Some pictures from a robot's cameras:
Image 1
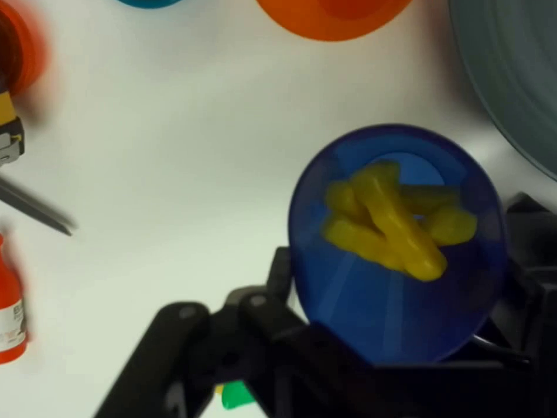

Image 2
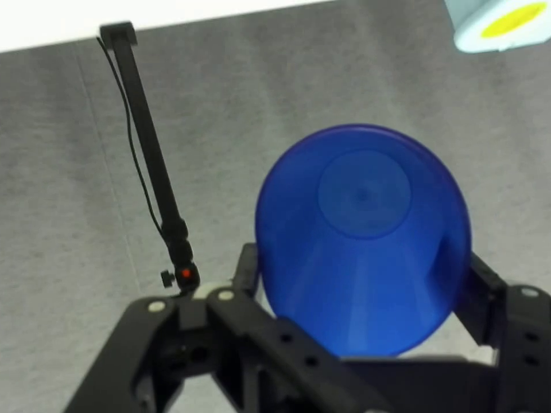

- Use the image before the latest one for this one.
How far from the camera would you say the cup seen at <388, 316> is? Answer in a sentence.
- In camera coordinates, the cup seen at <388, 316> has a depth of 0.15 meters.
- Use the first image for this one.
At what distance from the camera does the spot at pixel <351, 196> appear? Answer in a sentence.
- The camera sees the spot at pixel <351, 196> at a depth of 0.15 meters.
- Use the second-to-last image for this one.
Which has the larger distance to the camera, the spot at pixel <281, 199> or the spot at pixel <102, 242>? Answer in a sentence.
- From the camera's viewpoint, the farther of the spot at pixel <281, 199> and the spot at pixel <102, 242> is the spot at pixel <102, 242>.
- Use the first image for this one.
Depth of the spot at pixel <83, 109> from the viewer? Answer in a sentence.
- The spot at pixel <83, 109> lies at roughly 0.30 meters from the camera.
